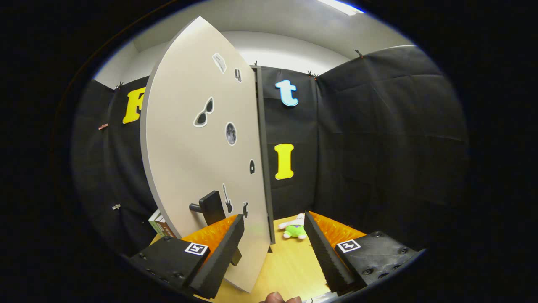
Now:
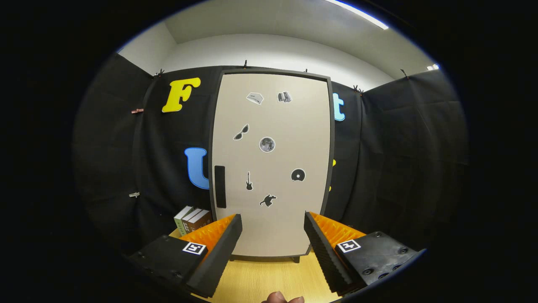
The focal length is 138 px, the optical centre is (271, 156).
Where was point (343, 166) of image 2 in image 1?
[302, 149]
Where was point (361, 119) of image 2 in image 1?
[317, 101]
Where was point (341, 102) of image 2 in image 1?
[293, 88]
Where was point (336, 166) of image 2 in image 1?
[294, 150]
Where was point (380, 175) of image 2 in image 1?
[342, 155]
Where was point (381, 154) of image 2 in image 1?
[340, 134]
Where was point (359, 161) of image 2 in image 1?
[319, 143]
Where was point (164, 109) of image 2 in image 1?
[124, 121]
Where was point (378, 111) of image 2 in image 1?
[333, 92]
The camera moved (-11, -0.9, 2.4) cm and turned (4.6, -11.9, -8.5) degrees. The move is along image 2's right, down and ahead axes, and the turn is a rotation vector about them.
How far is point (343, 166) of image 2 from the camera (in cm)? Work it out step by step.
Match in image 1: (302, 149)
Lens distortion: too large to triangulate
Depth by eye ~ 104.5 cm
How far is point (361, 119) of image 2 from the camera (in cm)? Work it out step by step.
Match in image 1: (317, 101)
Lens distortion: too large to triangulate
Depth by eye ~ 99.7 cm
